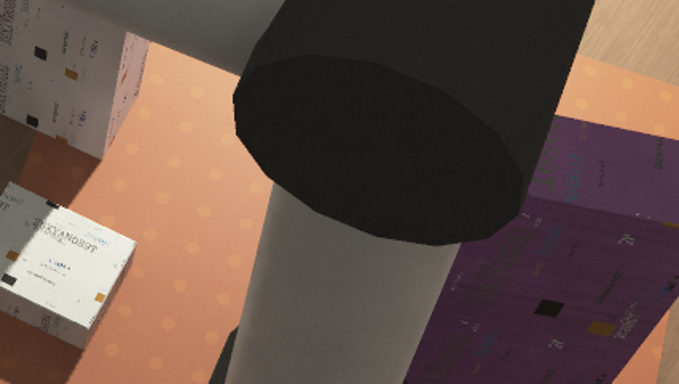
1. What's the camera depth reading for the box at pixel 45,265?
1.23 meters.
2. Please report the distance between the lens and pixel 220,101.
1.34 meters.
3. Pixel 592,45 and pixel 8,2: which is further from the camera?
Pixel 592,45.
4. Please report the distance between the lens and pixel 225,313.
1.27 meters.
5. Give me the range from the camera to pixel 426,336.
1.15 meters.
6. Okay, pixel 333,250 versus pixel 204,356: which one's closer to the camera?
Pixel 333,250.
